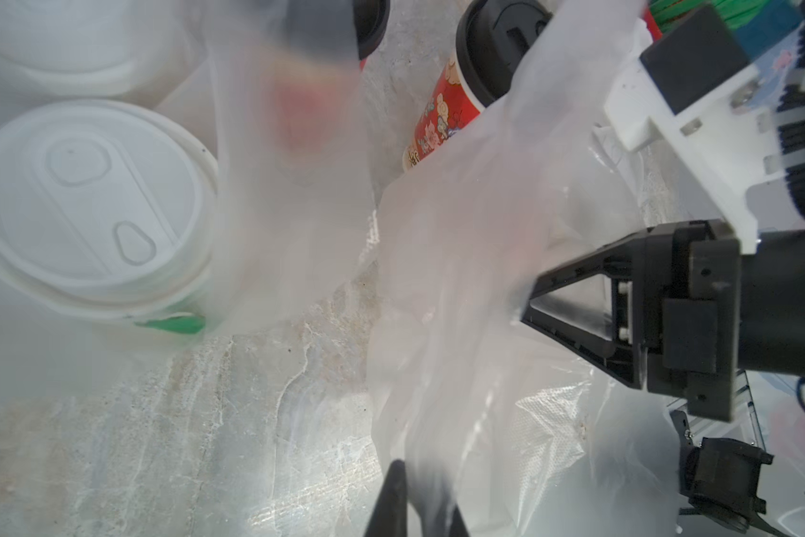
Q1. In the camera's view, shifting the gripper which way, left or right, would narrow the sideways gap to the white-lidded cup at (x=89, y=207)?
A1. Left.

Q2. Should a person facing the camera turn right to look at the white-lidded cup at (x=89, y=207)?
A2. Yes.

Q3. Is it correct to say that the white-lidded cup at (x=89, y=207) sits nearer to the camera than the black-lidded red cup at (x=445, y=119)?
A3. Yes.

